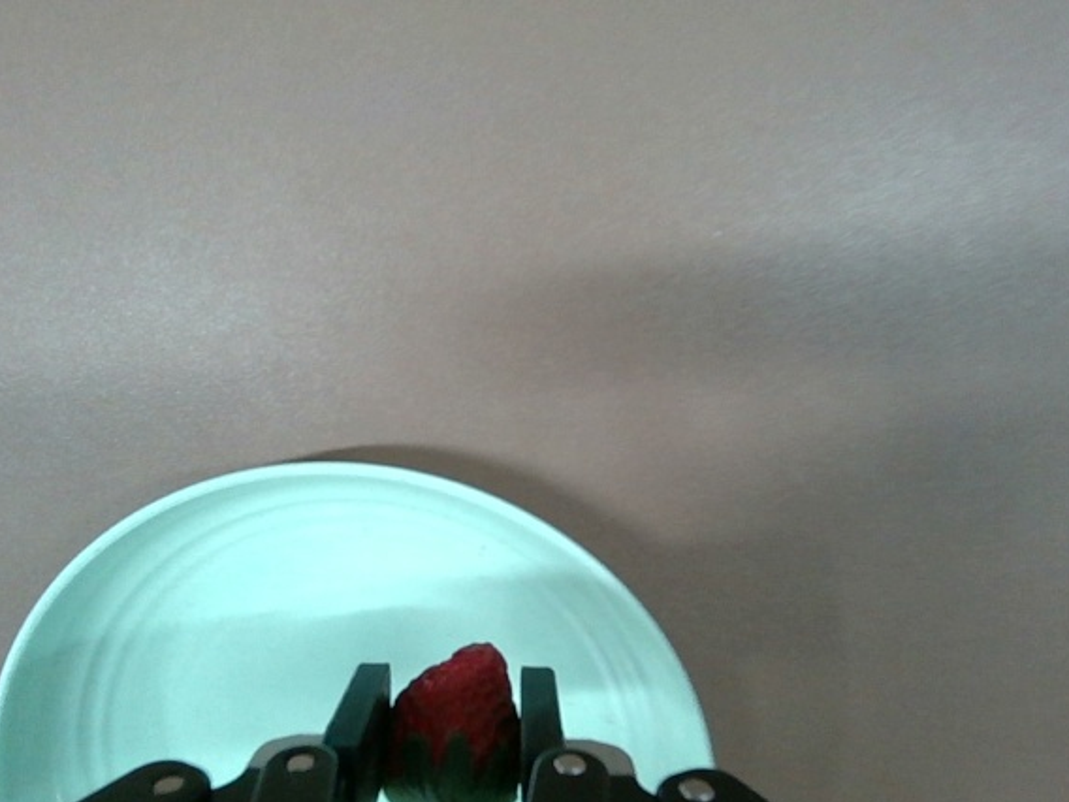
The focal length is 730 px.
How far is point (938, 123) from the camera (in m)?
0.19
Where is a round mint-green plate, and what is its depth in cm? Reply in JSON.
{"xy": [206, 631], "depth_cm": 20.8}
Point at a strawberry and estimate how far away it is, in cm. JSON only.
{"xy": [452, 738], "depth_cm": 13.4}
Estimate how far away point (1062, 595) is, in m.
0.21
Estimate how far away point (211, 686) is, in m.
0.21
